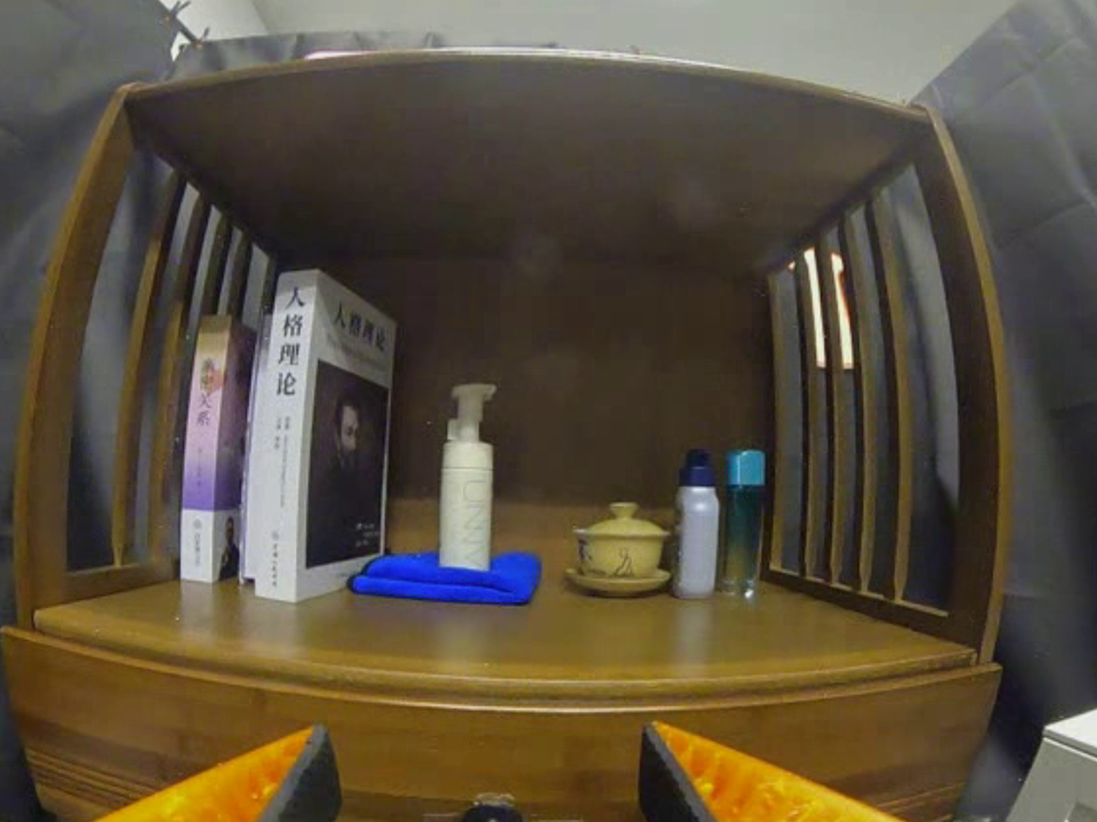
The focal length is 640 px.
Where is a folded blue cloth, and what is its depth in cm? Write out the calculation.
Pixel: (444, 577)
Endpoints: (354, 578), (538, 578)
Apparent size = 538 - 354 = 184 px
True size ~ 14.0 cm
Depth = focal length * true size / apparent size = 640 * 14.0 / 184 = 48.7 cm
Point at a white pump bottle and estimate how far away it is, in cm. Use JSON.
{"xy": [470, 481], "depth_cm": 52.8}
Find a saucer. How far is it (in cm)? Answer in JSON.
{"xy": [619, 583], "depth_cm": 49.0}
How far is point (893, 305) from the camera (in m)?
0.377
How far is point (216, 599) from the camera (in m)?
0.408
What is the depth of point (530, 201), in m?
0.498
